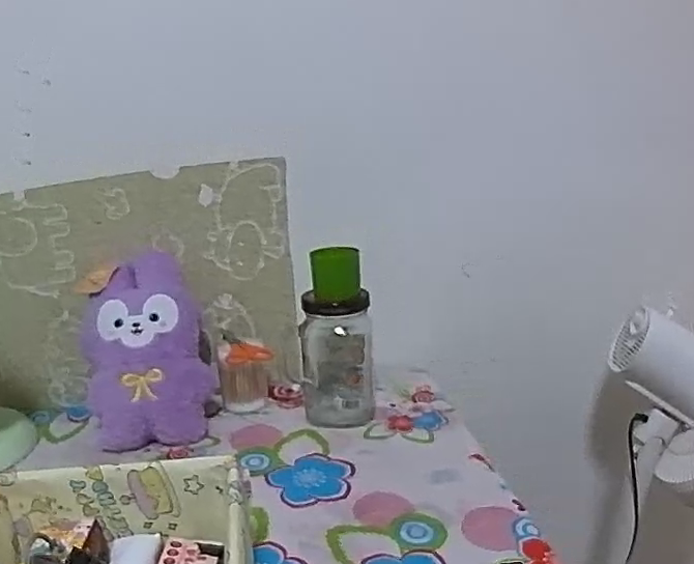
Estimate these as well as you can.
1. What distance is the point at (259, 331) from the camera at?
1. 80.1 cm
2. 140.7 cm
1
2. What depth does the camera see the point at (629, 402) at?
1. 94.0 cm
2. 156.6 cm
1
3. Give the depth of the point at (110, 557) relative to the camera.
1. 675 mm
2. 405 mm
2
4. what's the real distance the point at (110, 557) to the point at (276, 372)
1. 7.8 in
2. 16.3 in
2
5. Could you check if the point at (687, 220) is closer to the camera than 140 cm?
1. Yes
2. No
1
